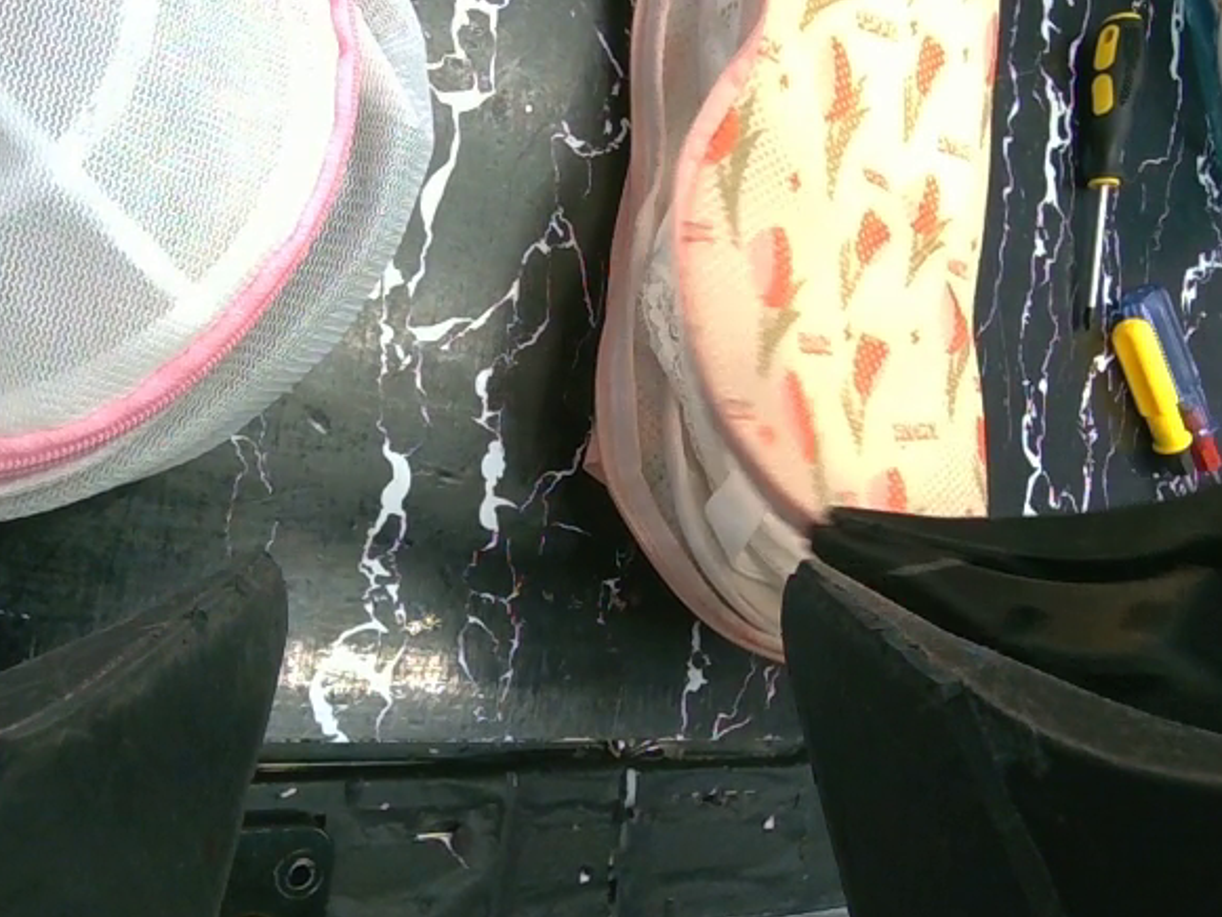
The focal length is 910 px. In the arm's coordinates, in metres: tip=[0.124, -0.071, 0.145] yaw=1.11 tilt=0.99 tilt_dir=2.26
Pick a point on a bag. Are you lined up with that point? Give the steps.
Bag: at (787, 383)
Going straight down, the gripper lands at: (293, 529)
Error right in the image ≈ 0.133 m
Error up in the image ≈ 0.044 m
Image right, in the arm's axes = (cos(yaw), sin(yaw)) = (cos(1.11), sin(1.11)) = (0.445, 0.896)
Image up, in the arm's axes = (-sin(yaw), cos(yaw)) = (-0.896, 0.445)
Move = error right * image right + error up * image up = 0.133 * (0.445, 0.896) + 0.044 * (-0.896, 0.445) = (0.020, 0.139) m
New position = tip + move = (0.124, -0.071) + (0.020, 0.139) = (0.144, 0.068) m
Distance to move = sqrt(0.020^2 + 0.139^2) = 0.140 m
Lined up (within 0.02 m)? 0.140 >= 0.02, so no
